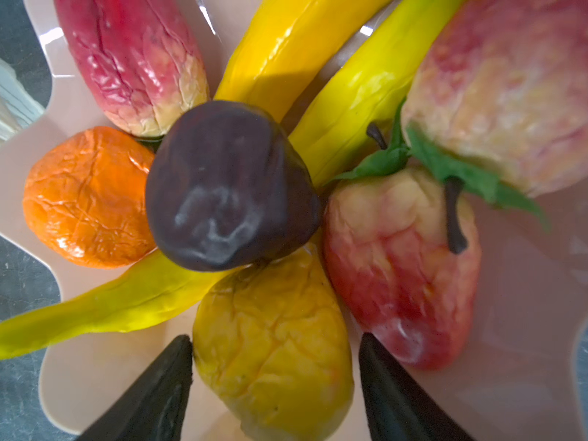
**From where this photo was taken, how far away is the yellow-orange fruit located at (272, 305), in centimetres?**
That's 8.7 centimetres.

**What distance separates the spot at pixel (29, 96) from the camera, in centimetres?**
Close to 17.3 centimetres.

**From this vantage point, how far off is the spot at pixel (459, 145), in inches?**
The depth is 2.6 inches.

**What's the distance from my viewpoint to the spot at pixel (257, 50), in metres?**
It's roughly 0.095 metres from the lens.

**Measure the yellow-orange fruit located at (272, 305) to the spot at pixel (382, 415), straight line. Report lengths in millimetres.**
Approximately 43 millimetres.

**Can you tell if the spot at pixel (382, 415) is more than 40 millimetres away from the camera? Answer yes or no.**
yes

